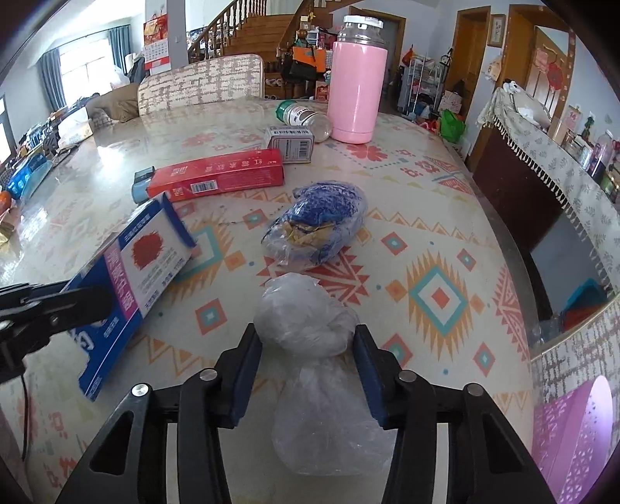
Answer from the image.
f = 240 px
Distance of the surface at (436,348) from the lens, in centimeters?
12.7 centimeters.

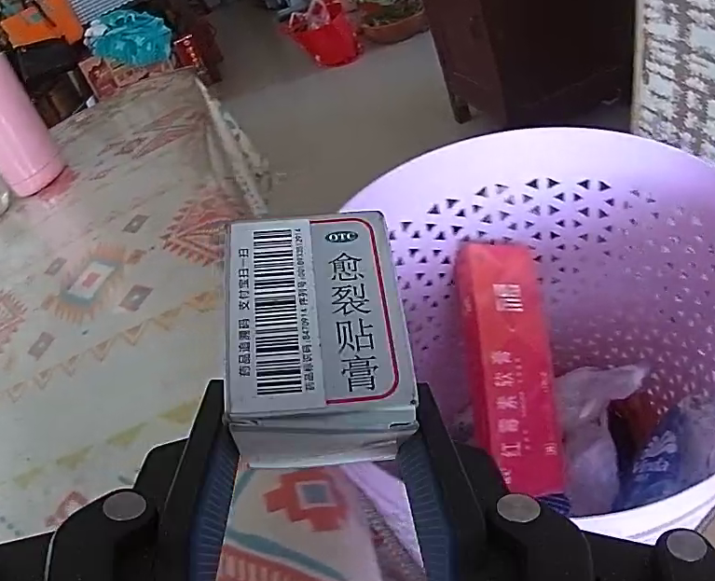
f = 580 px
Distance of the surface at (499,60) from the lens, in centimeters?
136.6 centimeters.

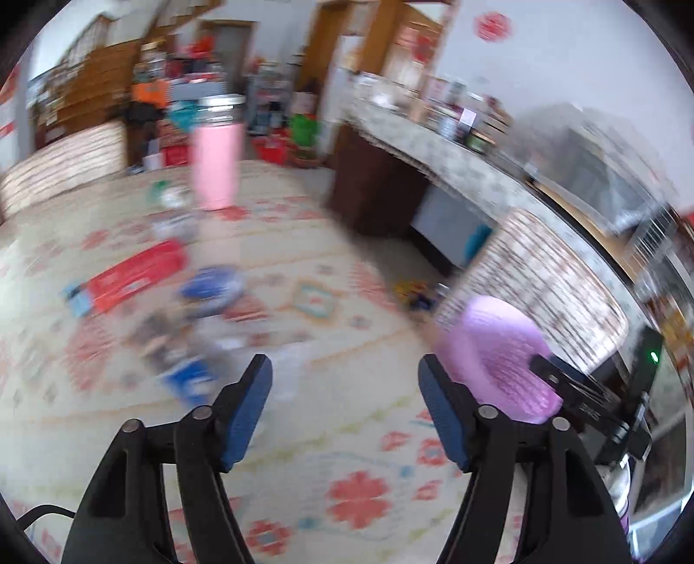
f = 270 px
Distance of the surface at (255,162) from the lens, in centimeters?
55.2 centimeters.

